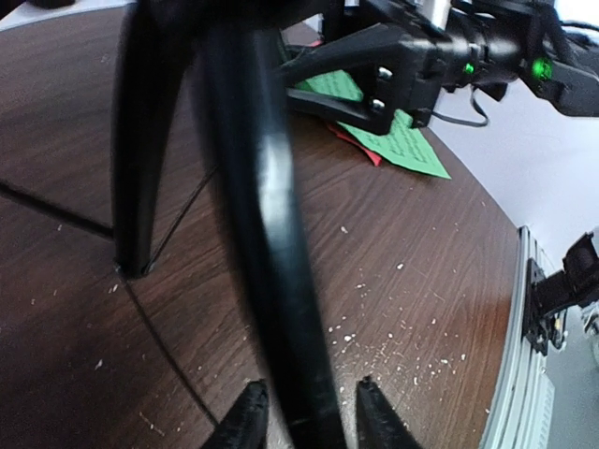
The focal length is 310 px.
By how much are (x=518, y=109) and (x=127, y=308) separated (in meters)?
0.663

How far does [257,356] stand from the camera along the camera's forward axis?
189mm

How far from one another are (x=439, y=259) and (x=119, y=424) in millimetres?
335

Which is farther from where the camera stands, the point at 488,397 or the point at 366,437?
the point at 488,397

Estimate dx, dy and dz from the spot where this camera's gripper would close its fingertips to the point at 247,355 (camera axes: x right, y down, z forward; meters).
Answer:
(-0.039, 0.025, 0.092)

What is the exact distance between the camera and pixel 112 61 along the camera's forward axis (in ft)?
0.848

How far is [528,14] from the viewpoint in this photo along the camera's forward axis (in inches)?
5.82

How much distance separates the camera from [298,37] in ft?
1.641

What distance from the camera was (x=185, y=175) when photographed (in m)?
0.234

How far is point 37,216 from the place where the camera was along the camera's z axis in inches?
6.17

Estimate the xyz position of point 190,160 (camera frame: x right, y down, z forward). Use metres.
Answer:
(-0.098, -0.061, 0.244)

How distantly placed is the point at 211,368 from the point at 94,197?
0.141m

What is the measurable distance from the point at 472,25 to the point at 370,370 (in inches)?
9.90

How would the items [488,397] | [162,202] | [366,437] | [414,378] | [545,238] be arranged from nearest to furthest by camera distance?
[366,437]
[162,202]
[414,378]
[488,397]
[545,238]

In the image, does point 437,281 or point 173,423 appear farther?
point 437,281

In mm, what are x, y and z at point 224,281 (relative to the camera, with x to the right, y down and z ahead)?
(-57, 32, 206)

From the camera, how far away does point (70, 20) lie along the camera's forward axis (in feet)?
0.851

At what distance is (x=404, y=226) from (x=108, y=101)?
1.079 ft

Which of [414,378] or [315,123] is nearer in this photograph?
[414,378]

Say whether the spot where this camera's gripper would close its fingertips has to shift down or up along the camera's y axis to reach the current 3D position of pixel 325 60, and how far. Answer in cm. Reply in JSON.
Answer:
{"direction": "up", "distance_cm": 13.5}

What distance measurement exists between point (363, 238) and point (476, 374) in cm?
18.9

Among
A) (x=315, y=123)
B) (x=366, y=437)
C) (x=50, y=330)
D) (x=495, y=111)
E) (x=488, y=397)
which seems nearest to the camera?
(x=366, y=437)

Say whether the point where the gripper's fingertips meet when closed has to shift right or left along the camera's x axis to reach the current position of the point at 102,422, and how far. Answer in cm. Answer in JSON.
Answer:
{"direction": "left", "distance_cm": 11.1}

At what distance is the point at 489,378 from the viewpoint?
27.9cm

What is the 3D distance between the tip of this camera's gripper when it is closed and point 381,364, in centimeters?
15.4

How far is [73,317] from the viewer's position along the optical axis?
143 millimetres

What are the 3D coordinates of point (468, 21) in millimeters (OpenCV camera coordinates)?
(101, -134, 150)
